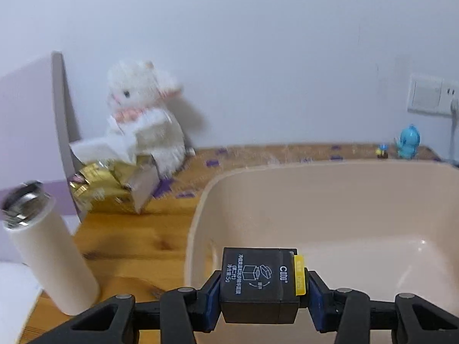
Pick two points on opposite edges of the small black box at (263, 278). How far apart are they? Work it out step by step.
True span ~ 3.8 cm
Endpoints: (262, 324), (264, 248)
Span in the image = sqrt((264 - 262)**2 + (324 - 248)**2) = 76 px
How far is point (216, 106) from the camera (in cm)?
56.6
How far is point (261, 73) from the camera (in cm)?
53.2
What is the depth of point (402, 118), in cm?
59.7
